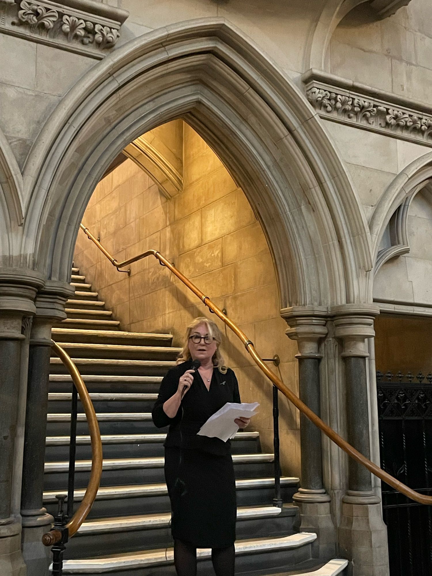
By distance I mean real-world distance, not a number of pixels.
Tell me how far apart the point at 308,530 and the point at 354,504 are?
1.01 feet

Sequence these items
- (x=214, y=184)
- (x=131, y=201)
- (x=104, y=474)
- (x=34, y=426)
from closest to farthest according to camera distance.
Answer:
(x=34, y=426), (x=104, y=474), (x=214, y=184), (x=131, y=201)

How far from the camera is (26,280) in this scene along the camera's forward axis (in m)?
2.83

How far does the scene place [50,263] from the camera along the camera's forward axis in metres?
3.19

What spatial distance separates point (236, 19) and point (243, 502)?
293 cm

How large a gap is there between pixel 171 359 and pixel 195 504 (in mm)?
3176

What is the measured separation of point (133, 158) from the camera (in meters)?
6.07

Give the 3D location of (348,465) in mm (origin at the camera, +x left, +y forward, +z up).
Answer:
(-801, 3787, -1072)

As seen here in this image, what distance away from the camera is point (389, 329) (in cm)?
580

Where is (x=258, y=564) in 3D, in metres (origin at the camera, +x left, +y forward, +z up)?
(-0.22, 3.27, -1.44)

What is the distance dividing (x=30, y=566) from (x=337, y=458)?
187 cm

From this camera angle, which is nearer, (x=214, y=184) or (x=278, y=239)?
(x=278, y=239)

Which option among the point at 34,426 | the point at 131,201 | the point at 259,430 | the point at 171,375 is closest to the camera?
the point at 171,375

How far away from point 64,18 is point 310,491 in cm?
296

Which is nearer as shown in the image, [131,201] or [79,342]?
[79,342]

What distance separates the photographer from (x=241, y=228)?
489 centimetres

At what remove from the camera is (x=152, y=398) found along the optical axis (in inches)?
177

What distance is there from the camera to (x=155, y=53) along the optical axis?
354 cm

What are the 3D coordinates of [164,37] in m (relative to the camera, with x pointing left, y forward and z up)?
(0.29, 3.49, 1.40)

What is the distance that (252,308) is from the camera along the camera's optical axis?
4.72 m

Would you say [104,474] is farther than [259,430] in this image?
No

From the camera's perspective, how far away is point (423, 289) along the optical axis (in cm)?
438

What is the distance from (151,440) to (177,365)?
170cm
